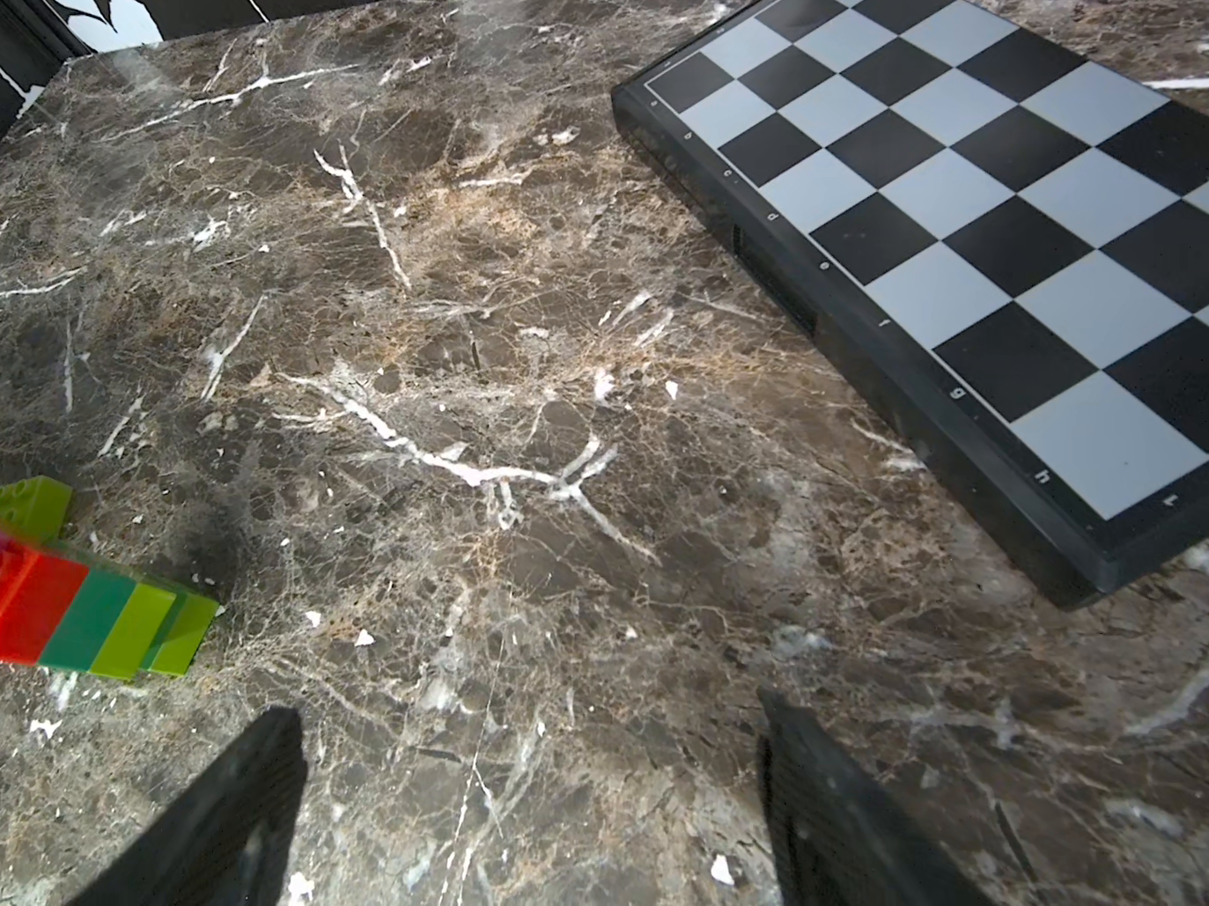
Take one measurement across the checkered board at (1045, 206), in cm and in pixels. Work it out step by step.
Real span ~ 15.4 cm
Edge pixels: (876, 403), (1147, 88)
Apparent span = sqrt((1147 - 876)**2 + (403 - 88)**2) = 416 px
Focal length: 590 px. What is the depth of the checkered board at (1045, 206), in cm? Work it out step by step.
Depth = focal length * real span / apparent span = 590 * 15.4 / 416 = 21.8 cm
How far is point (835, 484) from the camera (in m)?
0.221
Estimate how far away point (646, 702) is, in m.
0.207
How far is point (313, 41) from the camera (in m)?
0.514
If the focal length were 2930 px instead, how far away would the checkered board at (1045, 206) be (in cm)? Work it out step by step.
Depth = focal length * real span / apparent span = 2930 * 15.4 / 416 = 108.5 cm
